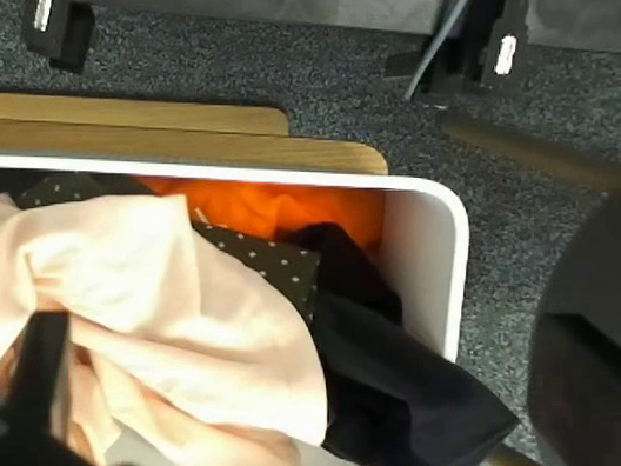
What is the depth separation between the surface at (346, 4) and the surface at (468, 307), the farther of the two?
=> 90.5cm
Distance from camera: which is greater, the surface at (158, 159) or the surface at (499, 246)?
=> the surface at (499, 246)
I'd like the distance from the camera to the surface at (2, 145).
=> 45.8cm
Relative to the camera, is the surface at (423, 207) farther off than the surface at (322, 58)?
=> nope
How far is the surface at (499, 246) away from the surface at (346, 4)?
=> 93.6cm
